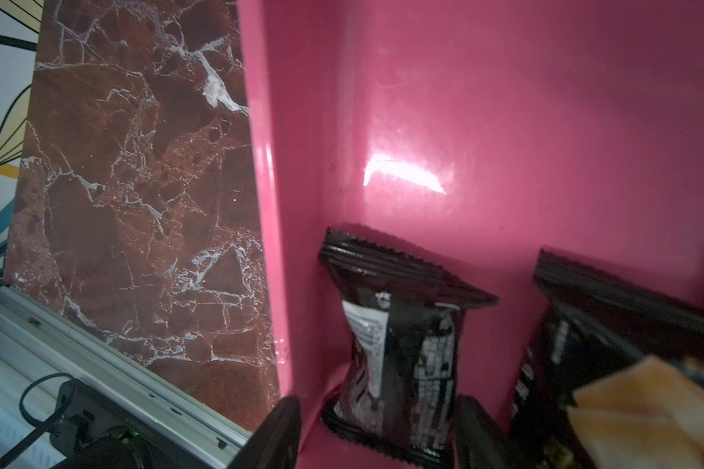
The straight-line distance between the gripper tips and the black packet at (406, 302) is 4.0cm.
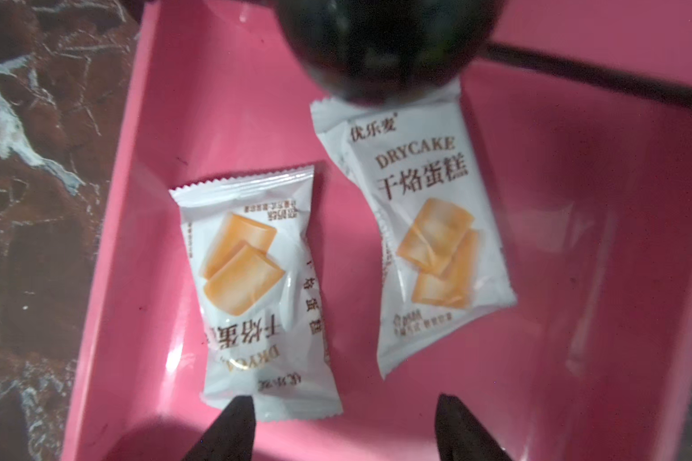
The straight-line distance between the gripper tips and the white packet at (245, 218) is 7.0cm.
